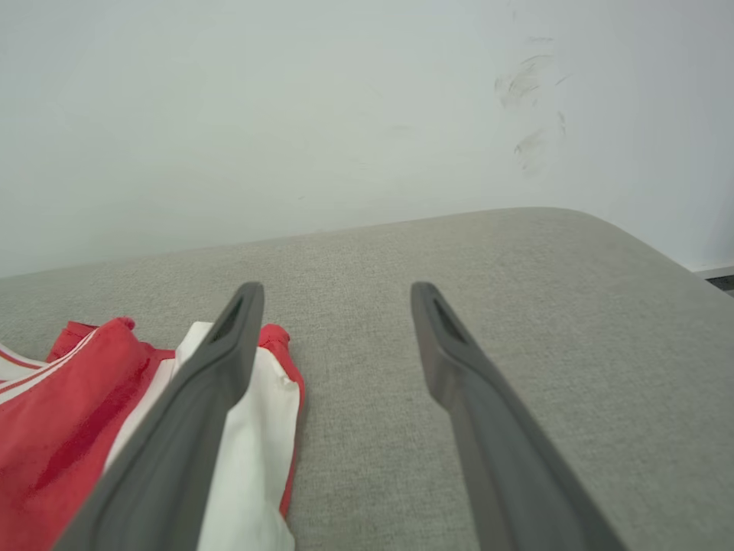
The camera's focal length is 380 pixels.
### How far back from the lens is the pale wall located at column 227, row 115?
About 52.3 centimetres from the camera.

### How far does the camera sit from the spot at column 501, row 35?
Roughly 52.3 centimetres from the viewpoint.

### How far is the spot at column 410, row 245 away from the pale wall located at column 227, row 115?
Roughly 34.9 centimetres in a straight line.

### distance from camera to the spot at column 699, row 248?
It's about 77.8 centimetres away.

